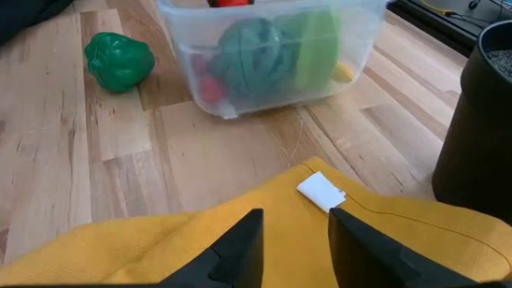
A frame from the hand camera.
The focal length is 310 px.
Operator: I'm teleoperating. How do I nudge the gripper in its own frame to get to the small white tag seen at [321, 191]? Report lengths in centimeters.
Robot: 2.1 centimeters to the right, 2.2 centimeters down, 7.6 centimeters forward
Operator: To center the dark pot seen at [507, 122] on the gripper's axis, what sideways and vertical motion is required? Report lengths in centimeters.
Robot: 9.8 centimeters to the right, 2.8 centimeters up
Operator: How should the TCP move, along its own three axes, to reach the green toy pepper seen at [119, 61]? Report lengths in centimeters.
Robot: 13.2 centimeters to the left, 5.1 centimeters up, 16.6 centimeters forward
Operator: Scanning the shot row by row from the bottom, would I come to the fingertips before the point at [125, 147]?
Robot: yes
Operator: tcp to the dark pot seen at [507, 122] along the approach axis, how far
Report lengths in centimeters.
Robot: ~4.2 centimeters
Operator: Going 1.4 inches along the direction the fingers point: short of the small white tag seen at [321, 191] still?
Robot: yes
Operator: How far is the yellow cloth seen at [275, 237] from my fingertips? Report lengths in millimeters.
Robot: ~68 millimeters
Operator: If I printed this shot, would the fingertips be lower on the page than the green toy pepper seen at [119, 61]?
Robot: yes
